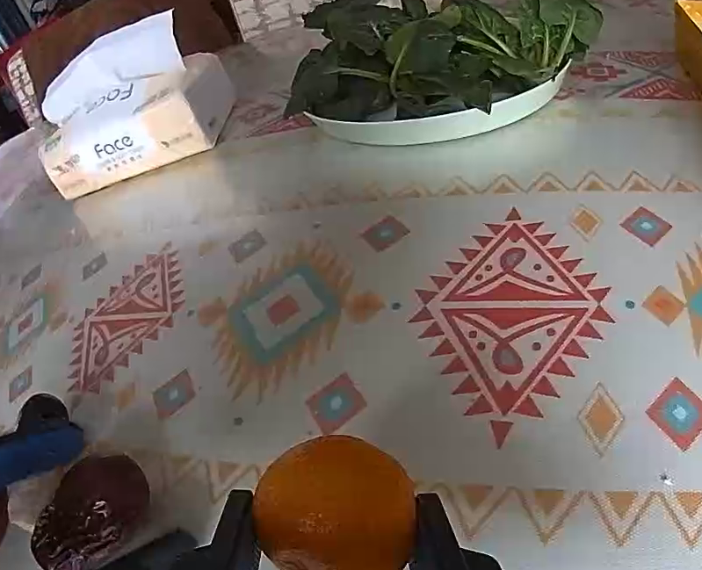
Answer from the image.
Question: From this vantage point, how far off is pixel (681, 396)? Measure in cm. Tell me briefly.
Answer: It's 14.3 cm away.

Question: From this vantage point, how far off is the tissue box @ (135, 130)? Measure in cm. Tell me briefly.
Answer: It's 35.0 cm away.

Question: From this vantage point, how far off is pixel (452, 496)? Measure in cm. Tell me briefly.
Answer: It's 14.4 cm away.

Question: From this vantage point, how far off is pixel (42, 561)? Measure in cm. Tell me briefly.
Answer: It's 13.8 cm away.

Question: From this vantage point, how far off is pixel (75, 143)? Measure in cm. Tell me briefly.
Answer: It's 35.8 cm away.

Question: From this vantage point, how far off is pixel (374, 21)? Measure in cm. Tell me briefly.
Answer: It's 29.0 cm away.

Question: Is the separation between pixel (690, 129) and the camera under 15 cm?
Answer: no

